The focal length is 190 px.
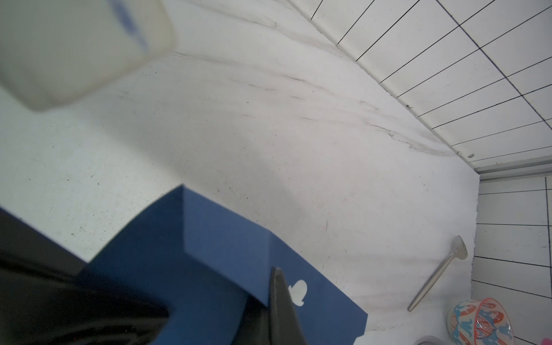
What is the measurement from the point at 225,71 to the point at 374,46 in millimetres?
320

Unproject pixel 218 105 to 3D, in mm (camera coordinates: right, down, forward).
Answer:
(-79, -95, 294)

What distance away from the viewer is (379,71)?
438 mm

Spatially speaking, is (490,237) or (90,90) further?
(490,237)

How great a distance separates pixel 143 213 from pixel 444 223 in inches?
22.74

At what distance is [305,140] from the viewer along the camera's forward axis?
0.341 meters

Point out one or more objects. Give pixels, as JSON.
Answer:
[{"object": "envelope", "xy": [215, 244]}]

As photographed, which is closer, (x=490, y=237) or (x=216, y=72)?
(x=216, y=72)

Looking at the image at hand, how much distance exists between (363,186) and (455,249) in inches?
10.60

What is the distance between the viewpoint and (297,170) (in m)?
0.323

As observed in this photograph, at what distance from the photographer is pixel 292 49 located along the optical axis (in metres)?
0.374

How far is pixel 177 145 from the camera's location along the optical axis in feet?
0.855

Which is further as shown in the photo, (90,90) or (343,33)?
(343,33)

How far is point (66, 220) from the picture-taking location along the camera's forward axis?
0.204 metres

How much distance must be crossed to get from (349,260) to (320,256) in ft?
0.191

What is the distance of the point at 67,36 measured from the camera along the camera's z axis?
23.9 cm

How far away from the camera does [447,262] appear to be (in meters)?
0.402

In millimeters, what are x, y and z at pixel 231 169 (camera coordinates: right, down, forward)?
(-57, -4, 281)
